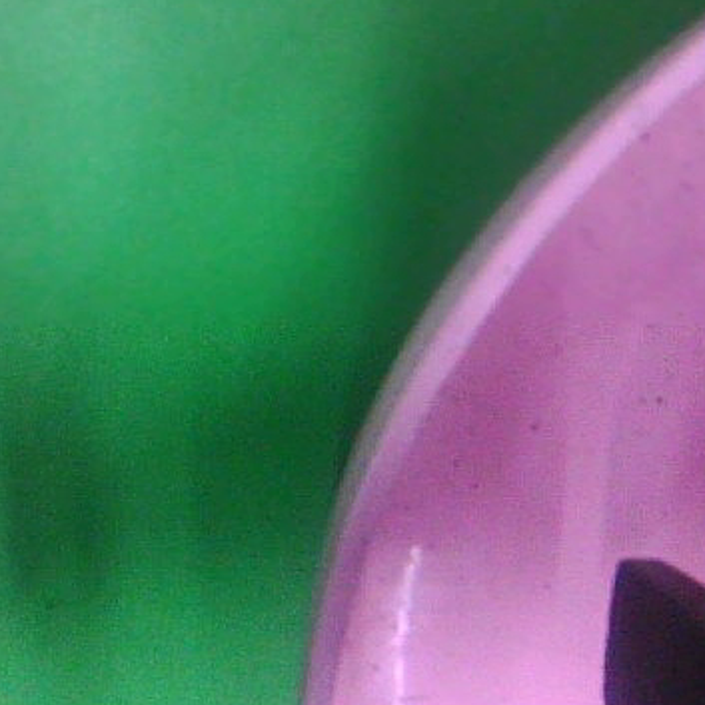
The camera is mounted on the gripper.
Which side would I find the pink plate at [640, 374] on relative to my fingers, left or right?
right
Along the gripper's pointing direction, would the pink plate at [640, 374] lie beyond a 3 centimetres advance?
No.
